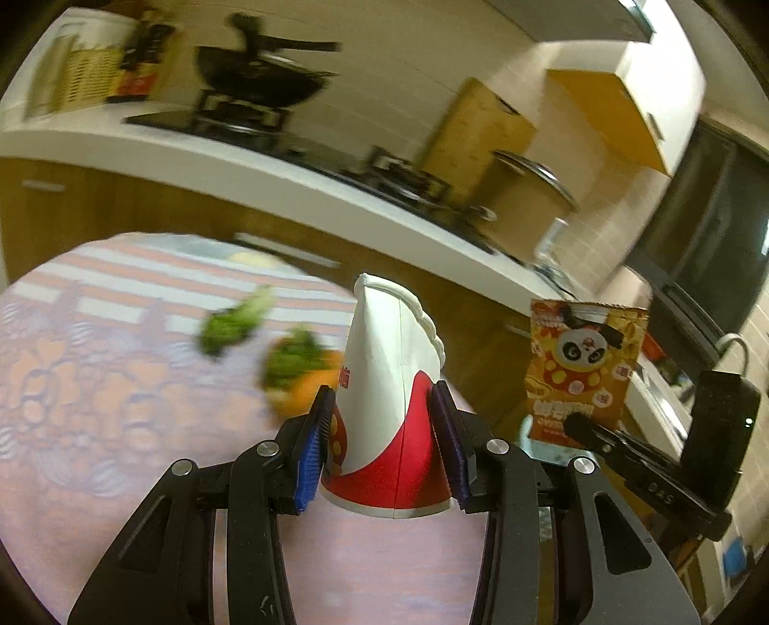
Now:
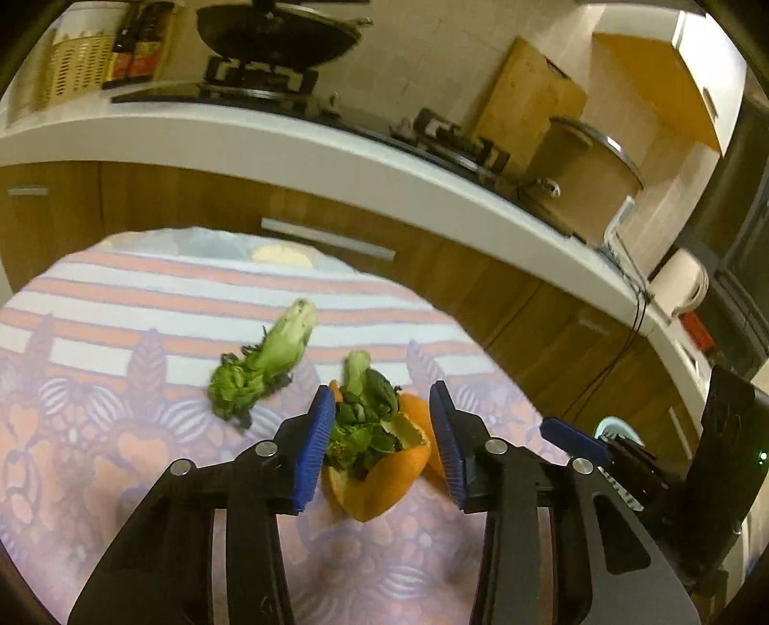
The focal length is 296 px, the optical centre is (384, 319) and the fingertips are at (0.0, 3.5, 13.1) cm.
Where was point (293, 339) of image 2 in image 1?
[257, 309]
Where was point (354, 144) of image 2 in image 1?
[310, 179]
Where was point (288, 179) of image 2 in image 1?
[258, 203]
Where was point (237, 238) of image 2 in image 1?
[219, 245]
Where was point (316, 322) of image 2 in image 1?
[275, 304]
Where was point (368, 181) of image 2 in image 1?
[319, 208]
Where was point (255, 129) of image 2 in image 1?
[237, 165]
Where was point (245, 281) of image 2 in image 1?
[226, 273]
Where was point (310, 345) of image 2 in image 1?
[271, 319]
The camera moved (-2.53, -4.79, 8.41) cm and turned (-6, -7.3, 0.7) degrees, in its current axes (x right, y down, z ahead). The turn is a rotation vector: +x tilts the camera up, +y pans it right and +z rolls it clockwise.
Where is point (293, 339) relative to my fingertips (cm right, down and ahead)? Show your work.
Same point in image 1: (257, 309)
Lens distortion: small
Corrected for the turn = (257, 309) rotated by (6, 7.3, -0.7) degrees = (298, 280)
Parallax in y = 280 - 339 = -59 px
Pixels from centre = 280 - 319 = -39 px
Depth = (focal length · move down - pixels from centre · move ahead) / parallax = (296 · (-4.79) - (-39) · 8.41) / (-59) = (-1417.84 - (-327.99)) / (-59) = -1089.85 / (-59) = 18.5 cm
Right of the camera ≈ -5.9 cm
Down from the camera ≈ 1.3 cm
Offset = (right, down, depth) - fingertips = (-5.9, 1.3, 18.5) - (0.0, 3.5, 13.1) = (-5.9, -2.2, 5.4) cm
If I closed now, would that point be between the fingertips? no
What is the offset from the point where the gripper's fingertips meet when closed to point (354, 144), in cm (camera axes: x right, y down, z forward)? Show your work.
Same point in image 1: (310, 179)
Lens distortion: too large to triangulate
Depth ≈ 24.9 cm
Right of the camera ≈ -2.9 cm
Down from the camera ≈ -16.8 cm
Offset = (right, down, depth) - fingertips = (-2.9, -16.8, 24.9) - (0.0, 3.5, 13.1) = (-2.9, -20.3, 11.8) cm
If I closed now, would that point be between the fingertips? no
